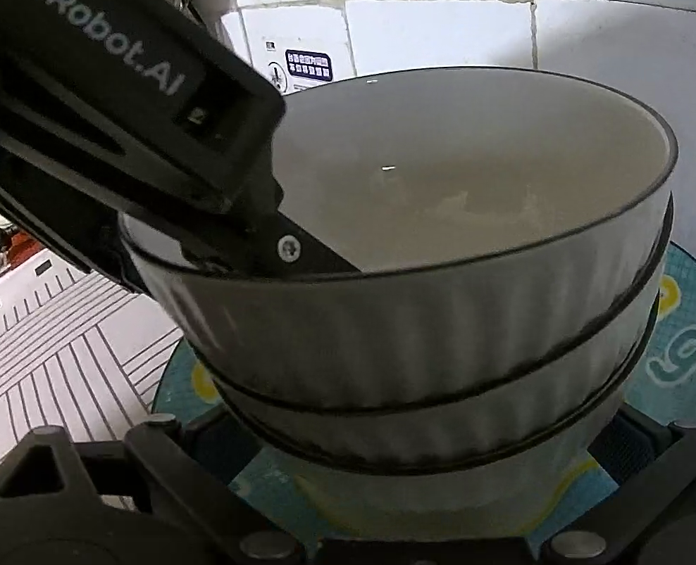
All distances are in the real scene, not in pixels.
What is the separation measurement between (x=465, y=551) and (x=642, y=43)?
23.2 cm

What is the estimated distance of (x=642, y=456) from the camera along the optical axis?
8.6 cm

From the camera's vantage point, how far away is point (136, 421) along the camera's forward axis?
0.228 meters

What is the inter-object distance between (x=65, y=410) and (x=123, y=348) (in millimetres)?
50

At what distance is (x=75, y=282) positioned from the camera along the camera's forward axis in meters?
0.348

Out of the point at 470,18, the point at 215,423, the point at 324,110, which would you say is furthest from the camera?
the point at 470,18

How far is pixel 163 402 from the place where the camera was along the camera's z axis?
0.546ft

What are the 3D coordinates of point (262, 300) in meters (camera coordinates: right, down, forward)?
(-0.011, 0.002, 0.064)

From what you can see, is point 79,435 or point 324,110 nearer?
point 324,110

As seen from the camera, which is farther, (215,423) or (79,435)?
(79,435)

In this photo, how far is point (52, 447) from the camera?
77mm

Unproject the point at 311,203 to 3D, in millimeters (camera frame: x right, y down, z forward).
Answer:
(-11, -23, 155)

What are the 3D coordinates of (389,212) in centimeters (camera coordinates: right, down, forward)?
(1.2, -2.1, 15.8)

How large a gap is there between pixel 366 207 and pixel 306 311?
0.098 m

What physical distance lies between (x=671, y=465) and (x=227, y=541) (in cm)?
6.6

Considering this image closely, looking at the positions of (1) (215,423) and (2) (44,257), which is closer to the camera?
(1) (215,423)

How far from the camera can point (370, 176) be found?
0.512 feet

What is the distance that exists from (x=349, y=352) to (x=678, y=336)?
14.1cm

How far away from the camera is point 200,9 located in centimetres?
47.5

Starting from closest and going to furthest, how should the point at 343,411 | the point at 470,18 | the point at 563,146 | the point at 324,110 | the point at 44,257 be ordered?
1. the point at 343,411
2. the point at 563,146
3. the point at 324,110
4. the point at 470,18
5. the point at 44,257

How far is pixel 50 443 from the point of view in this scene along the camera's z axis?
0.258ft

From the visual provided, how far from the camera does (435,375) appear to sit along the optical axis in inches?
2.71

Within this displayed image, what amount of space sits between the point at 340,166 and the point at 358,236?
0.022 metres
